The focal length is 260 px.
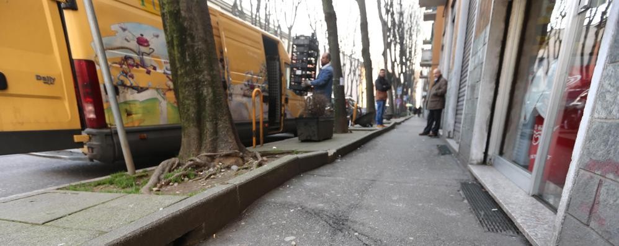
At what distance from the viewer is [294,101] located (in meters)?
7.08

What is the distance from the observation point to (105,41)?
3158 mm

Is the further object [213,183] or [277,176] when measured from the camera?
[277,176]

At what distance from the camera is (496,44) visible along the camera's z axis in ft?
11.4

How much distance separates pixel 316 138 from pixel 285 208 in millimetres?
3029

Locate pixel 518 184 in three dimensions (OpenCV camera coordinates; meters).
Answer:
(2.19, 0.65, 2.76)

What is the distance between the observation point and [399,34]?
20.9 metres

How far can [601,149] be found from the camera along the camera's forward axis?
4.40 ft

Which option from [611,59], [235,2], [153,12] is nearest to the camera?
[611,59]

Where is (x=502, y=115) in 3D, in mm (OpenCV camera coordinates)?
(2524, -98, 3459)

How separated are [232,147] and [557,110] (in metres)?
3.32

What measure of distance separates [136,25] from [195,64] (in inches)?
47.6

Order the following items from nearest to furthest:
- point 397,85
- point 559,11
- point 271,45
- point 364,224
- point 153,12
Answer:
1. point 364,224
2. point 559,11
3. point 153,12
4. point 271,45
5. point 397,85

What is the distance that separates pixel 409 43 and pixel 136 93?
93.2 feet

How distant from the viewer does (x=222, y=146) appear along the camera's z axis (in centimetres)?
328

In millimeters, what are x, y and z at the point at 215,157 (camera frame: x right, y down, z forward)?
(-1133, 419, 3182)

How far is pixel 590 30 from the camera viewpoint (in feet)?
6.89

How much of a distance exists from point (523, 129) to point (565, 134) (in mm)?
810

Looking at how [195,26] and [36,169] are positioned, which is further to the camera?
[36,169]

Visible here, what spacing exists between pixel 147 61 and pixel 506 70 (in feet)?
15.6

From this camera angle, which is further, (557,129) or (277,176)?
(277,176)

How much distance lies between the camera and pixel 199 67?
10.2 ft

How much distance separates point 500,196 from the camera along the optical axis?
2531 millimetres
